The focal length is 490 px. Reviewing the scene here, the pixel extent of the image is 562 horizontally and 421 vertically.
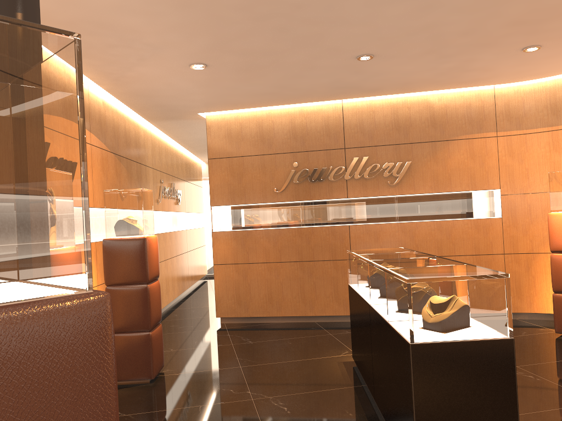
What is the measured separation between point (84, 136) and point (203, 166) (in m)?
13.3

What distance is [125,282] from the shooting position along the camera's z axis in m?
4.97

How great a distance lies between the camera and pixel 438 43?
4.97m

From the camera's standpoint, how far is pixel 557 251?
231 inches

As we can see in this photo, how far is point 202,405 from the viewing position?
4.29 metres

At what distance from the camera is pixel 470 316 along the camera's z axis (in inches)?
111

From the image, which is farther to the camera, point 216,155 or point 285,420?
point 216,155

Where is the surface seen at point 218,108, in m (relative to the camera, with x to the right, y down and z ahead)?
(-0.94, -1.54, 7.32)

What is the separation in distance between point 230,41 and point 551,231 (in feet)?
14.4

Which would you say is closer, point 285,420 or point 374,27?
point 285,420

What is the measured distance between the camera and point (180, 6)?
12.5 feet

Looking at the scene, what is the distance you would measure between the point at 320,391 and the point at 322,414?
0.51 m

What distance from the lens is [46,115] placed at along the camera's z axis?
0.89 meters

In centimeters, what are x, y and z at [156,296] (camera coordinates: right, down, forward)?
(-132, 91, 518)

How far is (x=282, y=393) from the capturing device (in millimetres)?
4482

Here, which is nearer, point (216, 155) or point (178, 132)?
point (216, 155)

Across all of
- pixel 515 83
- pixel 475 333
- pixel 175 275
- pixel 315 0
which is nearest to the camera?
pixel 475 333

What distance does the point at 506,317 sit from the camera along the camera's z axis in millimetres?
2821

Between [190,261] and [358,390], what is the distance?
25.1 ft

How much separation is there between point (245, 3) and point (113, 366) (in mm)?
3464

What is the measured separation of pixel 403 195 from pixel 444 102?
146 centimetres

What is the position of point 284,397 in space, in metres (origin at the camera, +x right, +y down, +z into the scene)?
(0.03, 1.68, 4.37)

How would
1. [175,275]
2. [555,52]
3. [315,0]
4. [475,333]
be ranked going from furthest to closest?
[175,275], [555,52], [315,0], [475,333]
